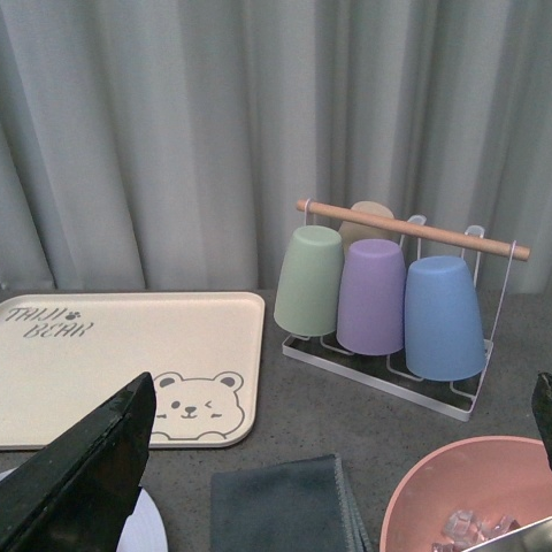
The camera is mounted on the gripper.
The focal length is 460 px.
To get the plate @ (143, 535) out of the picture by the shortest sideways route, do I slide it right or left? Return JSON.
Answer:
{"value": "left"}
Is the plate @ (143, 535) more or less of a hazard to an arm working on the left side of the view than to one on the right? Return JSON.
Answer:
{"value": "more"}
